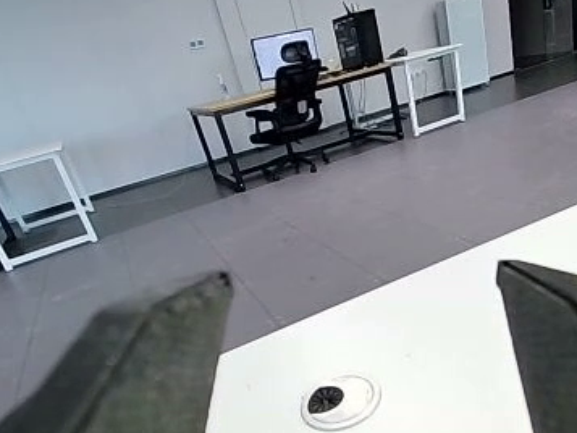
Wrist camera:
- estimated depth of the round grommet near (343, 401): 35.7 cm
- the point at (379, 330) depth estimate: 43.2 cm
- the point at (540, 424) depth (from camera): 7.9 cm
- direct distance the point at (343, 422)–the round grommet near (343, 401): 2.2 cm
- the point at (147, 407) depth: 6.6 cm
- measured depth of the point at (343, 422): 33.7 cm
